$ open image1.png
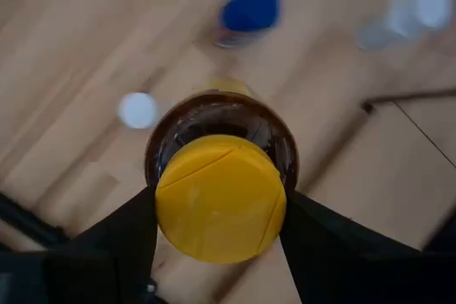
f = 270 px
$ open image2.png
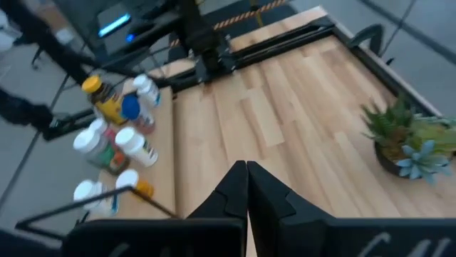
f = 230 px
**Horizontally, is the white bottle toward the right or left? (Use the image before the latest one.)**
right

